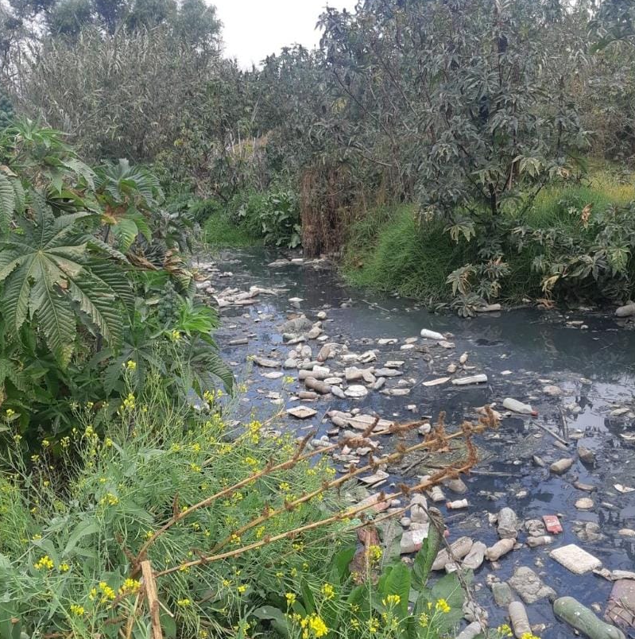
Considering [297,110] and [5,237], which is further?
[297,110]

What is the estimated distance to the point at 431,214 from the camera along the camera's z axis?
6.75 meters

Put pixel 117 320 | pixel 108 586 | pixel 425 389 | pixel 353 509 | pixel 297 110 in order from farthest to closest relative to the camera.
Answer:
pixel 297 110
pixel 425 389
pixel 117 320
pixel 353 509
pixel 108 586

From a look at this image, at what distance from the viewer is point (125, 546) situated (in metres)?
1.66

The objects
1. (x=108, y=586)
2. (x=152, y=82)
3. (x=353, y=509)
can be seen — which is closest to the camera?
(x=108, y=586)

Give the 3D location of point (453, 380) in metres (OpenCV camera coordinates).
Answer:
(0.99, 0.44, 4.82)

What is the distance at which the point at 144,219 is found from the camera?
9.23ft

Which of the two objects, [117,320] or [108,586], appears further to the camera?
[117,320]

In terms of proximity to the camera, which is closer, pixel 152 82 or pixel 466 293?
pixel 466 293

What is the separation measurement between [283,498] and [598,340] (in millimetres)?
4277

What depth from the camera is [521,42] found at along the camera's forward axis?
6804mm

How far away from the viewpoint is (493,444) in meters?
3.78

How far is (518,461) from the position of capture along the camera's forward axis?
11.8ft

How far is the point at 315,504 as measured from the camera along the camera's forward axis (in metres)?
2.21

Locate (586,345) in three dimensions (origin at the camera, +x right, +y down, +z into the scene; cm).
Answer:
(222, 21, 544)

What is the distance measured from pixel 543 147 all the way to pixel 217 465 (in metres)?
5.55

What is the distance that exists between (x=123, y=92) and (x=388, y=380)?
9.01 m

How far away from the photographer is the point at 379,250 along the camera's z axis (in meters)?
7.96

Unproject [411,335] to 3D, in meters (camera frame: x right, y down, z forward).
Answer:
(0.85, 0.15, 5.97)

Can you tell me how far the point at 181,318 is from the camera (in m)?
2.88

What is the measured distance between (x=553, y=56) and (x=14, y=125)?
8.33m

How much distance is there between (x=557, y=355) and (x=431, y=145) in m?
2.89

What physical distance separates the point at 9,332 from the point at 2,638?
107 cm
